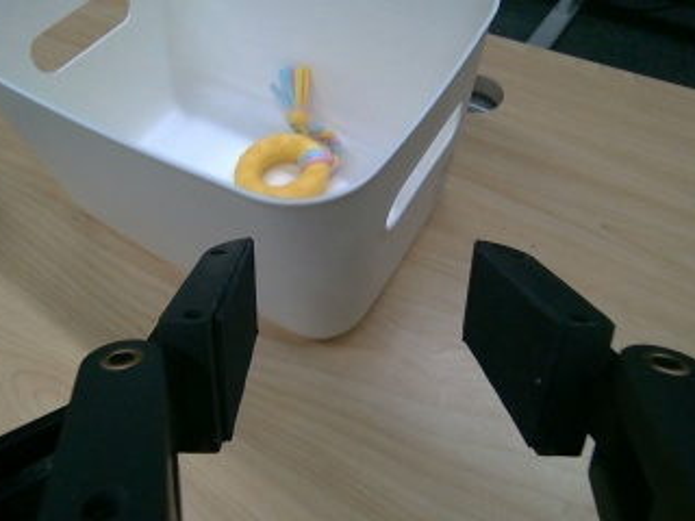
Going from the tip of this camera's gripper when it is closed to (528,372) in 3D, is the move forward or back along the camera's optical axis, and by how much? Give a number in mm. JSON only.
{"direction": "back", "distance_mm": 30}

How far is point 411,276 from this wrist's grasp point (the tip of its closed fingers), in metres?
0.206

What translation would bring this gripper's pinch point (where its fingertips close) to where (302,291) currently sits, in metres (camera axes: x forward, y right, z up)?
(0.113, -0.024, -0.009)

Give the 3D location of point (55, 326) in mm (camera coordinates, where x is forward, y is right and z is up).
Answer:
(302, -194, -44)

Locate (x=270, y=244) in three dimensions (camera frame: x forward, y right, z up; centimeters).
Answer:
(19.4, -3.2, 0.7)

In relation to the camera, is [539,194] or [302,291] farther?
[539,194]

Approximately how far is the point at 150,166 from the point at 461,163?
24.7 cm

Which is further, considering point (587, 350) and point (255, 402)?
point (255, 402)

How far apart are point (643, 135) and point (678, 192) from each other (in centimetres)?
5.7

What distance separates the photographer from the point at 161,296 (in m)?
0.312

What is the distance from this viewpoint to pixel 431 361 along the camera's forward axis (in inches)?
11.25

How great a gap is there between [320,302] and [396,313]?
0.080 metres

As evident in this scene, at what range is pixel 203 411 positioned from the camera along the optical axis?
0.076 m

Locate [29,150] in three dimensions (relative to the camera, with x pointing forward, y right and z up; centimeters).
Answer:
(38.9, -27.3, 9.4)

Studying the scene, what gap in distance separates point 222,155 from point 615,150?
0.305m

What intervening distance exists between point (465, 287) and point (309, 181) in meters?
0.126

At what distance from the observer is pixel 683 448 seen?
5.6cm

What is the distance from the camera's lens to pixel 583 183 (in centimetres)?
35.4

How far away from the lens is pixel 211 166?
0.369 meters

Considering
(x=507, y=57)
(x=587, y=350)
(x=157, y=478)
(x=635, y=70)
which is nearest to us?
(x=157, y=478)

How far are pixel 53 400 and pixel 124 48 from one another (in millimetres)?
250

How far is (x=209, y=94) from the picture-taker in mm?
395

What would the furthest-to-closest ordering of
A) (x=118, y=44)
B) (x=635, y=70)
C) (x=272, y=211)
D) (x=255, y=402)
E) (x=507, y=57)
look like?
(x=635, y=70)
(x=507, y=57)
(x=118, y=44)
(x=255, y=402)
(x=272, y=211)

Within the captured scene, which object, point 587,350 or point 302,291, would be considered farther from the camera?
point 302,291

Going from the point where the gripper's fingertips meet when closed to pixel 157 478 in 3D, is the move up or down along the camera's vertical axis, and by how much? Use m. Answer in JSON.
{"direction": "down", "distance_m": 0.017}

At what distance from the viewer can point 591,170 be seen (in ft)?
1.182

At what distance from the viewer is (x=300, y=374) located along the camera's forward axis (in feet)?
0.928
